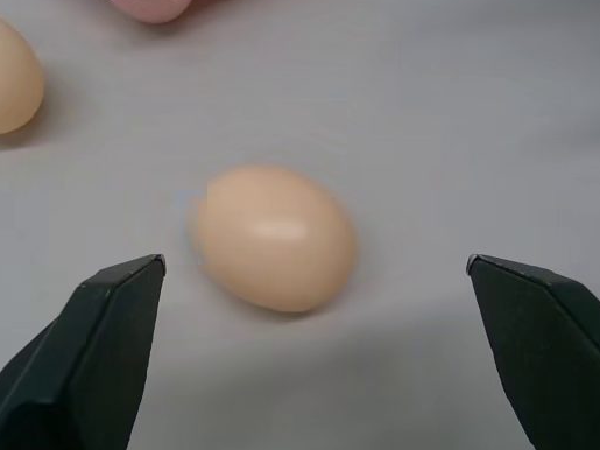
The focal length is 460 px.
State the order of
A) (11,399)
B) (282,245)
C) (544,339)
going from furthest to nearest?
1. (282,245)
2. (544,339)
3. (11,399)

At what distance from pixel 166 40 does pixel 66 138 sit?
2.61 inches

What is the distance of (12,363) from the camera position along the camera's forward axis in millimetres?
61

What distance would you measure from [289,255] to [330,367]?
0.108ft

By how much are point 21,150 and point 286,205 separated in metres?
0.099

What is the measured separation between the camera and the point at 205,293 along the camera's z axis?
0.133 m

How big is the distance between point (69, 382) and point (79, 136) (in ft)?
0.416

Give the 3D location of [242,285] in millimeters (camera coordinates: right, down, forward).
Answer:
(-16, 17, 125)

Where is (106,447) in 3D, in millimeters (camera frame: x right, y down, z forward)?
(-29, 33, 64)

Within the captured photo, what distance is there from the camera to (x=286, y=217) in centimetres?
12.3

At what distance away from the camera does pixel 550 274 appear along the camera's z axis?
86 millimetres

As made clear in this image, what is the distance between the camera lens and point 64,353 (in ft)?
0.196

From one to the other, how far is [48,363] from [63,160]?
11.5cm

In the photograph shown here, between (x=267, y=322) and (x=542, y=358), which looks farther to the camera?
(x=267, y=322)

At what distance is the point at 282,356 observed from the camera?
12.5 cm

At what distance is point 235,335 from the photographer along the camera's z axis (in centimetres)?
12.6

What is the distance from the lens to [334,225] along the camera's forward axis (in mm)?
125

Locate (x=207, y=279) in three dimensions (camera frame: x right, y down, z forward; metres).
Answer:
(-0.028, 0.016, 0.136)

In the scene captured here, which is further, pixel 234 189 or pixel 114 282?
pixel 234 189

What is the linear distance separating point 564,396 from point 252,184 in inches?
3.48

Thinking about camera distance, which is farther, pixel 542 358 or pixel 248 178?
pixel 248 178

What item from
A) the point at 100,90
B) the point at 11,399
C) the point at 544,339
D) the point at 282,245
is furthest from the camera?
the point at 100,90

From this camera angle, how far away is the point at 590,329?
0.227 ft
